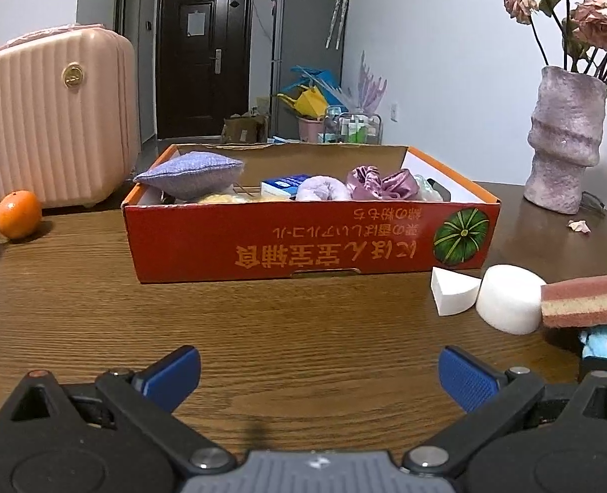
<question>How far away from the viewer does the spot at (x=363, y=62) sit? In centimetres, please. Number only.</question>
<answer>227.3</answer>
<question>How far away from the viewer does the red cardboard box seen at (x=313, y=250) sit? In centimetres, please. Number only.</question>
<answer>30.7</answer>
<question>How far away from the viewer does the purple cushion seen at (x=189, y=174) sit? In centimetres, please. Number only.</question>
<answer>30.7</answer>
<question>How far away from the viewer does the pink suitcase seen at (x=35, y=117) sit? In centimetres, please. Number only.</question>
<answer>36.4</answer>
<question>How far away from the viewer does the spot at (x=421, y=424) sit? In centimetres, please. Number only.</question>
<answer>18.7</answer>
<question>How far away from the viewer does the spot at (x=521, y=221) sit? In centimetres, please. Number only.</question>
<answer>47.6</answer>
